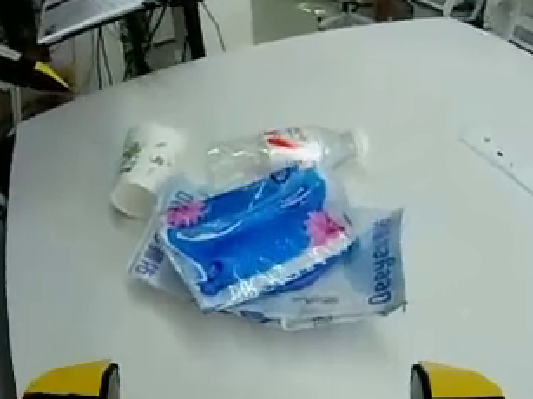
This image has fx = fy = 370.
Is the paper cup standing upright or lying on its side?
lying on its side
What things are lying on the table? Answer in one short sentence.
A paper cup, a clear plastic bottle and crumpled blue and white plastic packaging are on the table, along with a flat pale strip at the right.
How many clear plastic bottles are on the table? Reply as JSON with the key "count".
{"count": 1}
What would the paper cup at (141,169) measure tip to tip?
9.9 cm
